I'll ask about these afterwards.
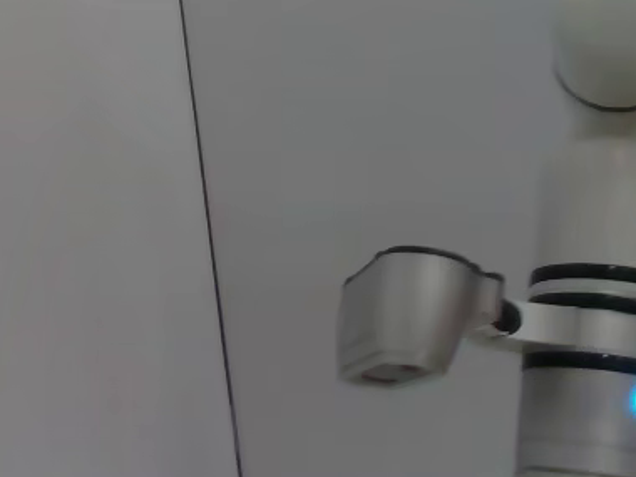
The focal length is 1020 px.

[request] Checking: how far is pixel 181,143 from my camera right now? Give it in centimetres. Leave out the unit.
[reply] 81.5
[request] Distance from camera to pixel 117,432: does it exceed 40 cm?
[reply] yes
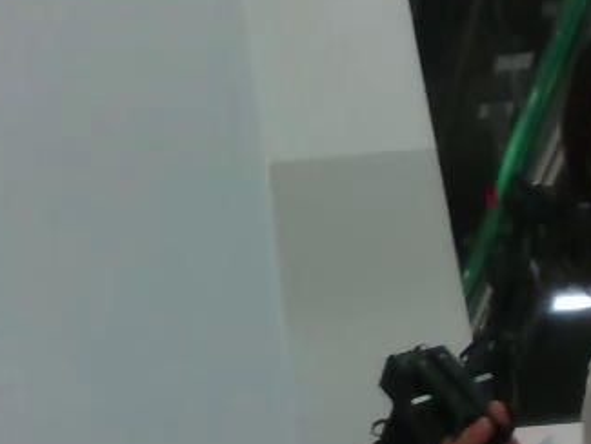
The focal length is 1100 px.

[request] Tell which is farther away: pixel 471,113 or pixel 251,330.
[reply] pixel 471,113
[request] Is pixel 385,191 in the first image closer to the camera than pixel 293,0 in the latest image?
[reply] yes
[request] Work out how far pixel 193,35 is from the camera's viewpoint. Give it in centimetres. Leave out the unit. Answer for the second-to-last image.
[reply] 82.6
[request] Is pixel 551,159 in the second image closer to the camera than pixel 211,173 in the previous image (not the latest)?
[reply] no
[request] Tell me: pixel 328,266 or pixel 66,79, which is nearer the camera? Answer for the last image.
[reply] pixel 66,79
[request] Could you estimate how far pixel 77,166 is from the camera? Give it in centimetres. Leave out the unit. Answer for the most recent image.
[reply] 85.8
